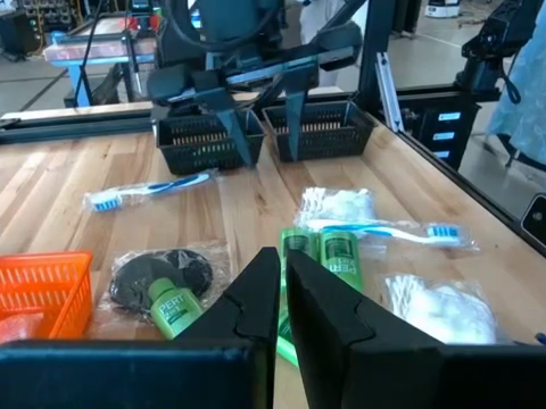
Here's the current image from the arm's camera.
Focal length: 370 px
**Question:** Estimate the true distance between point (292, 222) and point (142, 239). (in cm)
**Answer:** About 17.5 cm.

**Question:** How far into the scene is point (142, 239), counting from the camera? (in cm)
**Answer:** 41.2 cm, roughly.

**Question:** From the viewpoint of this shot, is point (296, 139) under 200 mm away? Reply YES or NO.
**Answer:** NO

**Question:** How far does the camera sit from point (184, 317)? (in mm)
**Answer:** It's 290 mm away.

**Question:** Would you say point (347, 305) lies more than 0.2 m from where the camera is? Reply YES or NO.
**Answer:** NO

